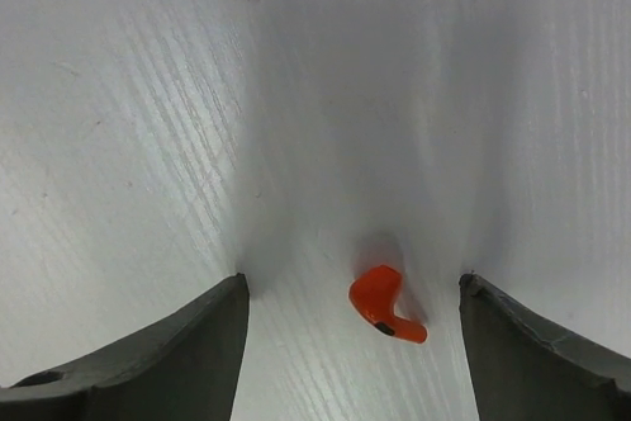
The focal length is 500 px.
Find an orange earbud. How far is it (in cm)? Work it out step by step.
Location: (375, 291)
Endpoints: (368, 271), (398, 337)
Size in the image = √((398 - 368)² + (337 - 271)²) = 72 px
Physical size ≈ 2.1 cm
Depth = focal length · physical size / size in the image = 500 · 2.1 / 72 = 14.6 cm
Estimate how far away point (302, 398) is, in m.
0.175
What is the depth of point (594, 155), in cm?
13.2
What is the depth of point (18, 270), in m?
0.148
